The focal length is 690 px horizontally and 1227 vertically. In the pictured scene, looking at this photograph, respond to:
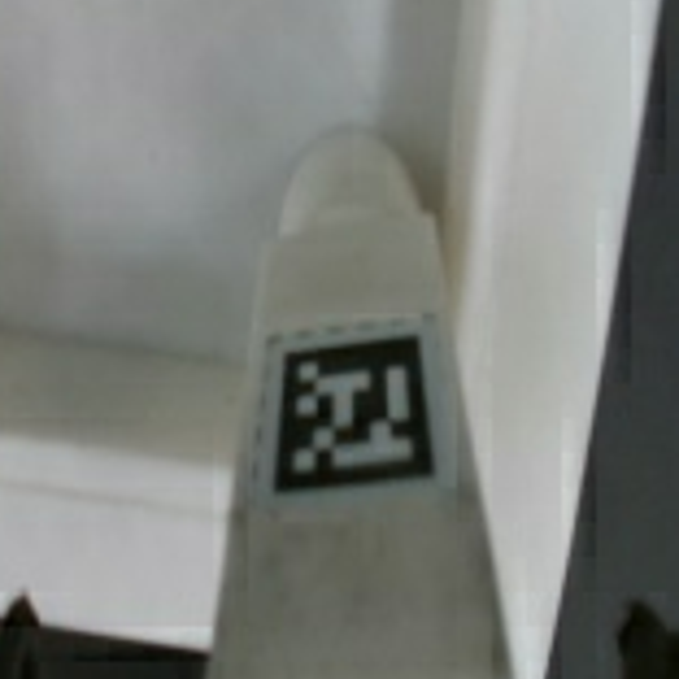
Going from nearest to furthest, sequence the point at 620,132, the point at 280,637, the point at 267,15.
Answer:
the point at 280,637
the point at 620,132
the point at 267,15

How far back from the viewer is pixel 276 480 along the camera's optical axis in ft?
0.294

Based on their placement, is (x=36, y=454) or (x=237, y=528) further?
(x=36, y=454)

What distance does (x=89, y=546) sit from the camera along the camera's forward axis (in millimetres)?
149

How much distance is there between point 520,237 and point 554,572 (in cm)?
4.5

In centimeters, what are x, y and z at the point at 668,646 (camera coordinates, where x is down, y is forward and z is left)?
(1.9, 8.0, -3.6)

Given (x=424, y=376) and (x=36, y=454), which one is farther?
(x=36, y=454)

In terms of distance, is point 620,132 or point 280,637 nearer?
point 280,637

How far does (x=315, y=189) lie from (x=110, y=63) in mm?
49

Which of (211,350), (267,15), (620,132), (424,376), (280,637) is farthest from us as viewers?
(211,350)

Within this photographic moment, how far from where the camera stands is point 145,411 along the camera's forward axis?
0.501ft

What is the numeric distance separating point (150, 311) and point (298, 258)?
57 millimetres

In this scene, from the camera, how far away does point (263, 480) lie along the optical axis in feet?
0.295

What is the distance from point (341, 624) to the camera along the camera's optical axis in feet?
0.248

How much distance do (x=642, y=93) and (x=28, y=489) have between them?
0.129 meters

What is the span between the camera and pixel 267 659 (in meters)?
0.074

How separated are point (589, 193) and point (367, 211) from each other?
0.040 meters

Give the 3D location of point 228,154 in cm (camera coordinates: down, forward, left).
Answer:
(-2.4, 15.3, 2.5)

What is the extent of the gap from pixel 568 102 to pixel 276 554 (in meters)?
0.074

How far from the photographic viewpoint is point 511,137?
0.125 m

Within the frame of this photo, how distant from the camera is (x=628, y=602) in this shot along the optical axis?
0.188m

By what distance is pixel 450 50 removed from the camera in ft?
0.485

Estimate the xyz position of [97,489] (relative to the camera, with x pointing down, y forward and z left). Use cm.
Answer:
(1.8, 14.6, 5.2)
